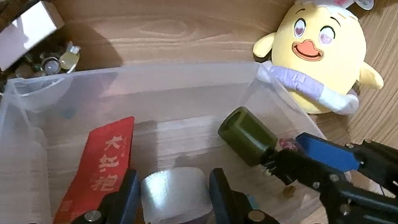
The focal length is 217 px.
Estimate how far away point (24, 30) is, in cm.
15.2
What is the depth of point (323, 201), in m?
0.101
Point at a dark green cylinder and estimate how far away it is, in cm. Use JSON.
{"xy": [245, 139], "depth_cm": 20.4}
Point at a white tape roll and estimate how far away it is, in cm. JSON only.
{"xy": [174, 197], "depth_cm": 10.7}
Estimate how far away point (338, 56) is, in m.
0.218
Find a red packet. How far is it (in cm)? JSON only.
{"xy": [102, 164], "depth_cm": 16.2}
